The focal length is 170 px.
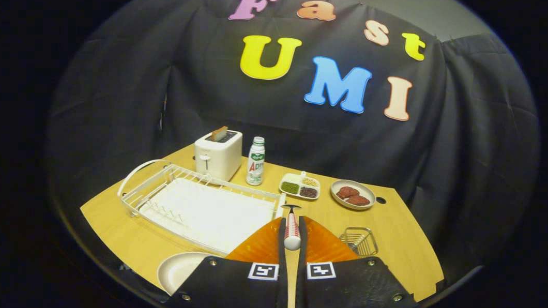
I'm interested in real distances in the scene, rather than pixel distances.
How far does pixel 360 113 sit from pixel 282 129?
0.45 meters

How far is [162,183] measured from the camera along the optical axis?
50.0cm

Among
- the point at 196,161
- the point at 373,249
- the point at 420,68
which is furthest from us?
the point at 420,68

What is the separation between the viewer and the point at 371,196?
61.1cm

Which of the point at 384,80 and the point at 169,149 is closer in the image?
the point at 384,80

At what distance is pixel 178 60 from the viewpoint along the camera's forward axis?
2.502 feet

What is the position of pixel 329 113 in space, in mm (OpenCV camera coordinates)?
(292, -250, 845)

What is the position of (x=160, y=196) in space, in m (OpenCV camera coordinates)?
(-0.370, 0.154, 0.437)

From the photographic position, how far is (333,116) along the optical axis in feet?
2.78

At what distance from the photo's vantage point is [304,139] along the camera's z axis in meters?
0.91

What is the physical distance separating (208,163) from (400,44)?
4.241ft

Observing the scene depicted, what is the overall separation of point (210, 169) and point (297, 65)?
28.18 inches

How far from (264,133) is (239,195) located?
1.614 feet

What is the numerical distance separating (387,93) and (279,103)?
2.060 feet

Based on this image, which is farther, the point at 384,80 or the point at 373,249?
the point at 384,80

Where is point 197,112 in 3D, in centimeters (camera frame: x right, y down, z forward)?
(-45.9, -27.4, 90.9)

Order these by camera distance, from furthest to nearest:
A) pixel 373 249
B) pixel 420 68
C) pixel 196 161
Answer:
1. pixel 420 68
2. pixel 196 161
3. pixel 373 249

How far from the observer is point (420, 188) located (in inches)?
29.63

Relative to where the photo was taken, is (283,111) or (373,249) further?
(283,111)

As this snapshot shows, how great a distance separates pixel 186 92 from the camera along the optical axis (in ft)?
2.82

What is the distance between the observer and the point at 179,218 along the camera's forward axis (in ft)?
1.26

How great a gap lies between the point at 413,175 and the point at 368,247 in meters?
0.79

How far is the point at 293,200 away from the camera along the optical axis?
58.3cm
